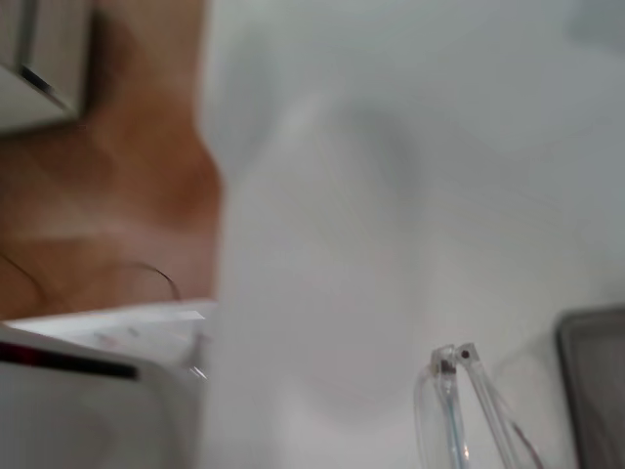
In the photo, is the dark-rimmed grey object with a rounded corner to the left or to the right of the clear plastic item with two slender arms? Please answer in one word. Right
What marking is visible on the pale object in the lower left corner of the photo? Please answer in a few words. A dark stripe
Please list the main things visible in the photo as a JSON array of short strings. ["white surface", "clear plastic item with slender arms", "grey object with a rounded corner", "brown floor", "pale object in the lower left", "pale furniture-like object in the upper left", "thin dark cables"]
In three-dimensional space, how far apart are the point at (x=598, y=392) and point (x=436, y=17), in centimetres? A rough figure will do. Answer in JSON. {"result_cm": 23}
